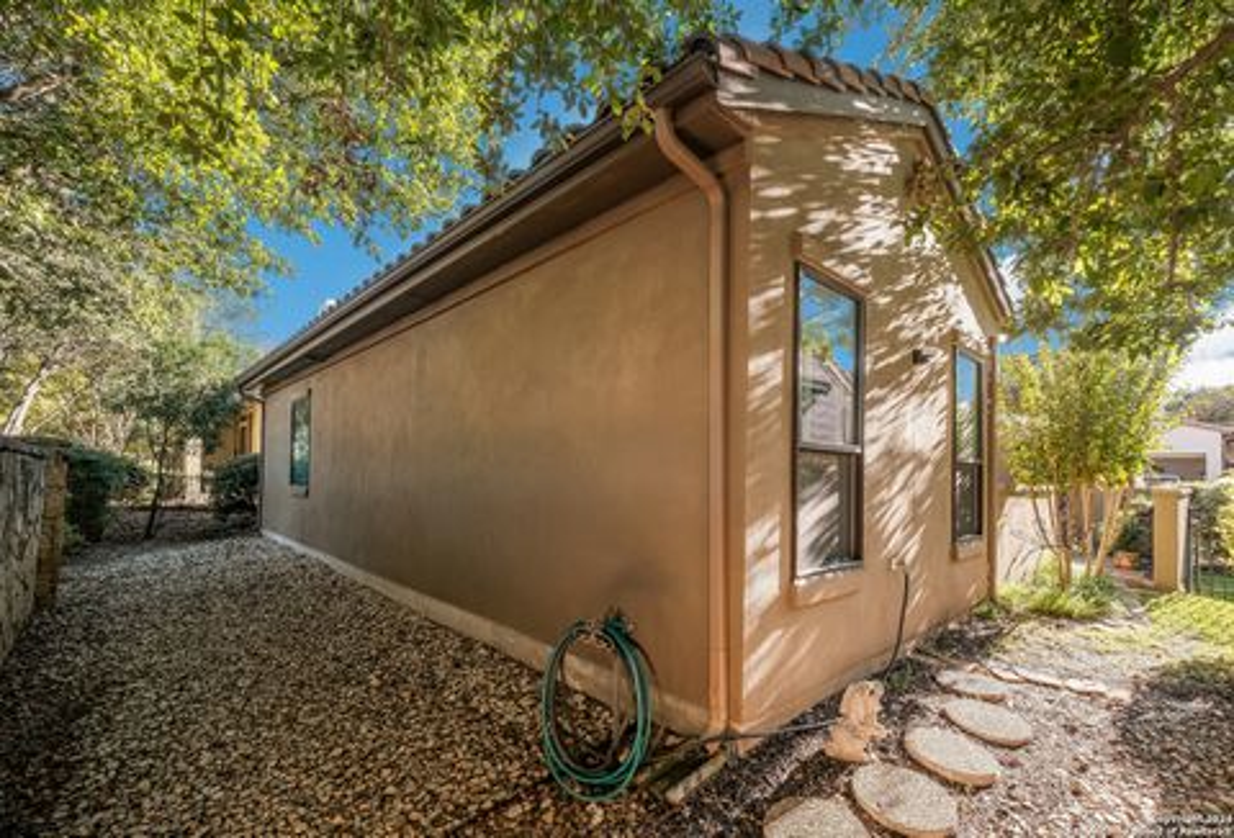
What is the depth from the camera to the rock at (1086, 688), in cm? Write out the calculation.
Edges: (1064, 684), (1107, 691)
Real size across the view ≈ 31.0 cm
Size in the image = √((1107 - 1064)² + (691 - 684)²) = 44 px
Focal length ≈ 540 px
Depth = focal length × real size / size in the image = 540 × 31.0 / 44 = 380.5 cm
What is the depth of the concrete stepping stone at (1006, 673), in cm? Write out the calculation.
Edges: (987, 662), (1023, 682)
Real size across the view ≈ 31.6 cm
Size in the image = √((1023 - 987)² + (682 - 662)²) = 41 px
Depth = focal length × real size / size in the image = 540 × 31.6 / 41 = 416.2 cm
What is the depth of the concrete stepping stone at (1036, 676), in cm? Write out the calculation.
Edges: (1016, 672), (1064, 683)
Real size across the view ≈ 36.1 cm
Size in the image = √((1064 - 1016)² + (683 - 672)²) = 49 px
Depth = focal length × real size / size in the image = 540 × 36.1 / 49 = 397.8 cm
